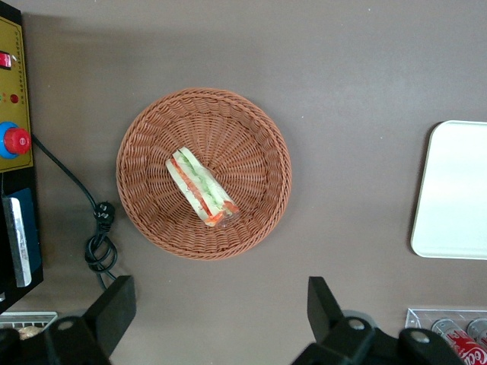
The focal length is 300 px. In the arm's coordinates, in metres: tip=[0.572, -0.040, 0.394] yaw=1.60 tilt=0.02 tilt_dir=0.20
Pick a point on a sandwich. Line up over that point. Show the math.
Sandwich: pixel (200, 187)
Spot straight below the gripper: (237, 177)
Gap right in the image ~ -0.055 m
Gap up in the image ~ -0.002 m
Image right, in the arm's axes = (cos(yaw), sin(yaw)) = (cos(1.60), sin(1.60)) = (-0.029, 1.000)
Image up, in the arm's axes = (-sin(yaw), cos(yaw)) = (-1.000, -0.029)
Move = gap right * image right + gap up * image up = -0.055 * (-0.029, 1.000) + (-0.002) * (-1.000, -0.029) = (0.004, -0.055) m
Target = tip + move = (0.572, -0.040) + (0.004, -0.055) = (0.576, -0.095) m
Distance to move = sqrt(0.004**2 + (-0.055)**2) = 0.055 m
Already lined up (within 0.02 m)? 0.055 >= 0.02, so no
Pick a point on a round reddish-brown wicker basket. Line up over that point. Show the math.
Round reddish-brown wicker basket: pixel (250, 144)
Spot straight below the gripper: (237, 177)
Gap right in the image ~ 0.025 m
Gap up in the image ~ 0.058 m
Image right, in the arm's axes = (cos(yaw), sin(yaw)) = (cos(1.60), sin(1.60)) = (-0.029, 1.000)
Image up, in the arm's axes = (-sin(yaw), cos(yaw)) = (-1.000, -0.029)
Move = gap right * image right + gap up * image up = 0.025 * (-0.029, 1.000) + 0.058 * (-1.000, -0.029) = (-0.059, 0.023) m
Target = tip + move = (0.572, -0.040) + (-0.059, 0.023) = (0.513, -0.017) m
Distance to move = sqrt((-0.059)**2 + 0.023**2) = 0.063 m
Already lined up (within 0.02 m)? 0.063 >= 0.02, so no
